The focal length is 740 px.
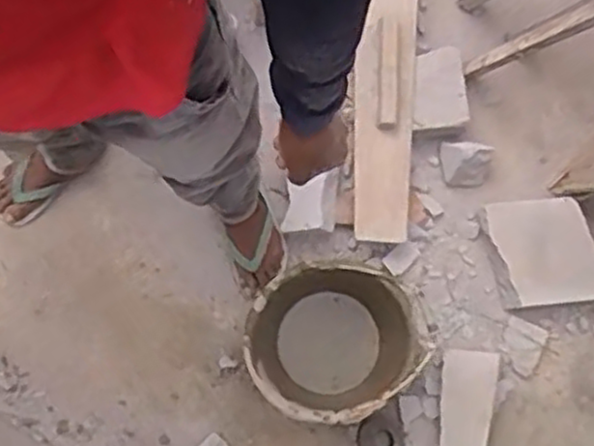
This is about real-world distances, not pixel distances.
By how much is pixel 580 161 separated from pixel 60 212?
101.0 centimetres

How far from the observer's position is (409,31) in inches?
55.02

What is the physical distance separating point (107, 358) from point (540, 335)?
31.68 inches

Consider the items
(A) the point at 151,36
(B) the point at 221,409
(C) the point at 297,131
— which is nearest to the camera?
(A) the point at 151,36

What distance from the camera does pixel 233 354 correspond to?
1375 mm

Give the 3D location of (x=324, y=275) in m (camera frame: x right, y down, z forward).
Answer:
(0.045, 0.088, 1.250)

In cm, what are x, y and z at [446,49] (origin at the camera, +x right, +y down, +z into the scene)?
(28.8, -33.4, 142.4)

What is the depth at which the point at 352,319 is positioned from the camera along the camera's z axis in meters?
1.36

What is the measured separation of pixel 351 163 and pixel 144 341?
1.690ft

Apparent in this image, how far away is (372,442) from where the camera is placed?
1.35 meters

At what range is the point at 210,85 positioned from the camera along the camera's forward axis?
2.181 feet

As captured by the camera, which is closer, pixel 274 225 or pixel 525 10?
pixel 274 225

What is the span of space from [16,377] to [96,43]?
1019mm

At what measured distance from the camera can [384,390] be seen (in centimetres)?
119.6

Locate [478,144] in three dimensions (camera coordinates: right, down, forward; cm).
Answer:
(33.7, -14.6, 137.6)

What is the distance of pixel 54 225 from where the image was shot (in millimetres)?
1413

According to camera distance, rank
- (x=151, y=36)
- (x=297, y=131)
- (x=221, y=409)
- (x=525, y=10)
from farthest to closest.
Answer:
(x=525, y=10)
(x=221, y=409)
(x=297, y=131)
(x=151, y=36)

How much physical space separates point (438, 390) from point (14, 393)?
0.77 meters

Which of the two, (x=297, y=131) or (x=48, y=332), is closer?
(x=297, y=131)

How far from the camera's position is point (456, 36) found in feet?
4.89

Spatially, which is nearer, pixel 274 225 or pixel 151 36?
pixel 151 36

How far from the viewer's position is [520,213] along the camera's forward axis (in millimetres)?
1390

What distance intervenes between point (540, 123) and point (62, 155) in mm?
932
